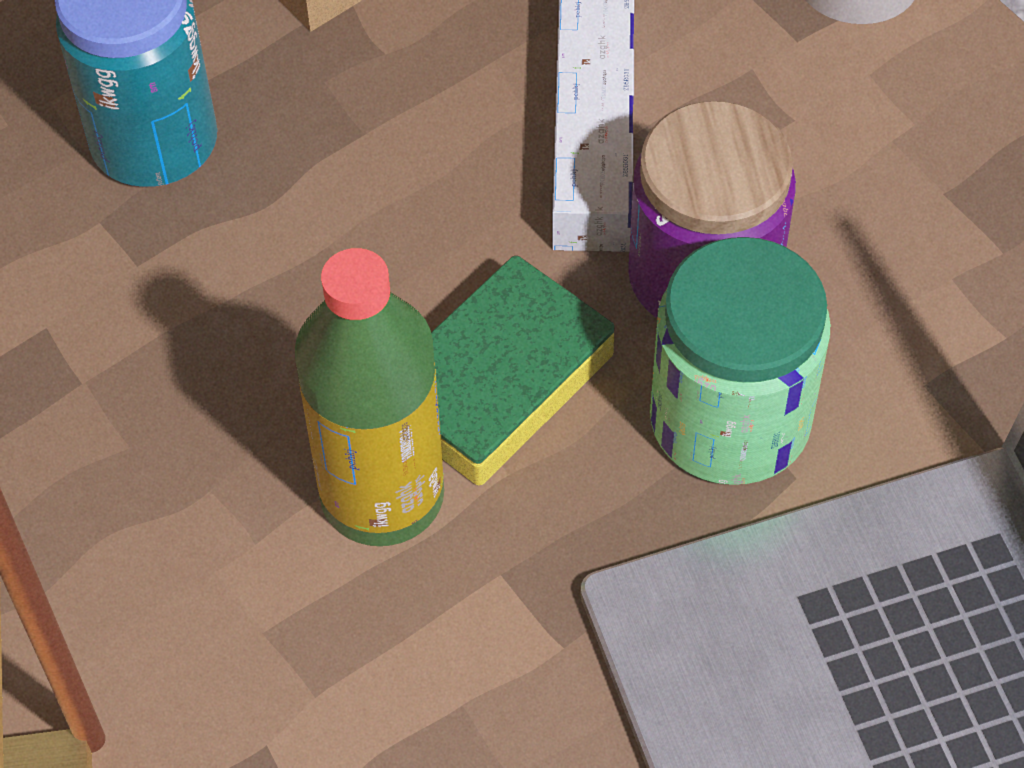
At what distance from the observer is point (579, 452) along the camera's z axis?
117.8 centimetres

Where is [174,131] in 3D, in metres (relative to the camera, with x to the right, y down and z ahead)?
(-0.187, -0.140, 1.233)

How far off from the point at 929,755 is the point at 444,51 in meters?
0.51

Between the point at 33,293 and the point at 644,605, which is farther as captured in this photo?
the point at 33,293

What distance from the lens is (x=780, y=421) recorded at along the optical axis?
43.84 inches

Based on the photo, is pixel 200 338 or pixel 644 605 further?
pixel 200 338

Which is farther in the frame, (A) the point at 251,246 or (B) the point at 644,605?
(A) the point at 251,246

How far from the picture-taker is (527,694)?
43.50 inches

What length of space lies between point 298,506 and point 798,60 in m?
0.41

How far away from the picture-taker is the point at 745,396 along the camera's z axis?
1.08 meters

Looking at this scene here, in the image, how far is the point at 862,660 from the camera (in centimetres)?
109.9

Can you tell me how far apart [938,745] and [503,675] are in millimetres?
215

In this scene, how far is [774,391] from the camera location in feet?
3.56

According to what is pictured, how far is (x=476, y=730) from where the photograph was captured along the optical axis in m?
1.09

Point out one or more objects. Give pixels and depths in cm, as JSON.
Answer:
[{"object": "sponge", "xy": [511, 364], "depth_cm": 117.2}]

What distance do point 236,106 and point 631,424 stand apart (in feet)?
1.03

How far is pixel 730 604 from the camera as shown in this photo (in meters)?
1.12

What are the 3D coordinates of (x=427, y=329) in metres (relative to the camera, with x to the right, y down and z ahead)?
(-0.040, -0.026, 1.051)
